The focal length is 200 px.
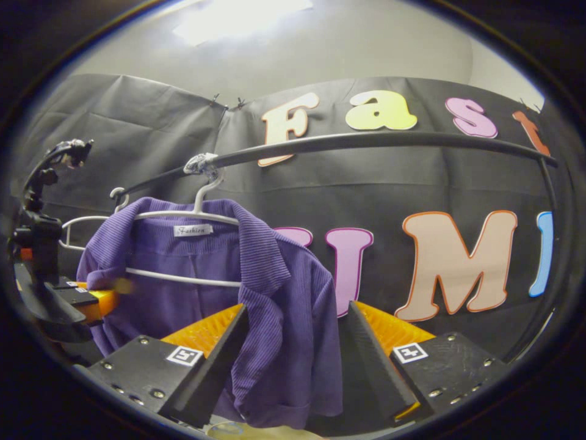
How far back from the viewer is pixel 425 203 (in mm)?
393

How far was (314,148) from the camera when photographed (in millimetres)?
189

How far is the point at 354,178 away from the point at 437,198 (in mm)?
234

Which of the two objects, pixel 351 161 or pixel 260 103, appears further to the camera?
pixel 260 103

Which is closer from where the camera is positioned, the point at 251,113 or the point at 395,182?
the point at 395,182

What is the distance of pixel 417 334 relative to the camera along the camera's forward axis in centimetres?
7.3

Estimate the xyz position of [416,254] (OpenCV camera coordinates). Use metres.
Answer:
(0.284, 0.088, 0.377)

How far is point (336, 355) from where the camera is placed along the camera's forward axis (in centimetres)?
26.9

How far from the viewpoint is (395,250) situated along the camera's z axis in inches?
16.36

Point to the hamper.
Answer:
(265,432)

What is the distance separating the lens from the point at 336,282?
481mm

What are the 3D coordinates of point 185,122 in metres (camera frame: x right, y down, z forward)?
(-0.492, -0.506, 0.684)

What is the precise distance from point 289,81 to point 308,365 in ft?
4.14

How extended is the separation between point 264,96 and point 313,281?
3.453ft

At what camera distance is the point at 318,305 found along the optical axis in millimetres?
265

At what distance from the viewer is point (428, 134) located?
139 millimetres

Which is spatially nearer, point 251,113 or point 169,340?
point 169,340

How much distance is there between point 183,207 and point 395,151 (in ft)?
1.76
